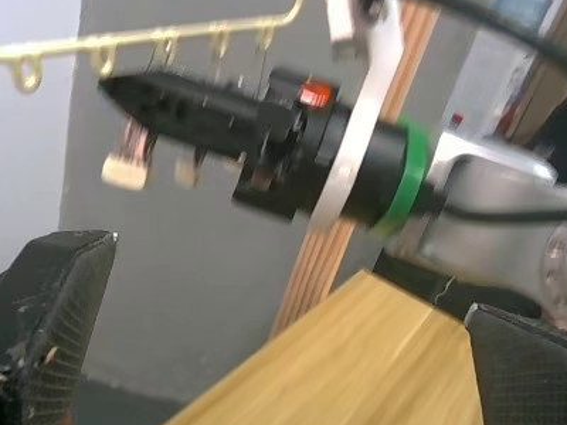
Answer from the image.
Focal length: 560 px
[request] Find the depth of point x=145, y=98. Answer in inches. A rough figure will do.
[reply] 8
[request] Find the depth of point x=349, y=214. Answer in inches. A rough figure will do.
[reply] 9
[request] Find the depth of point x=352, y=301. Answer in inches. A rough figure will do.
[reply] 23
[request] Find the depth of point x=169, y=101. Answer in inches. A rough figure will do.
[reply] 8
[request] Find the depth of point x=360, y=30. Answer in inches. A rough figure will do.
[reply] 8
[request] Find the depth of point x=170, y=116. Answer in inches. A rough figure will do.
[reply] 8
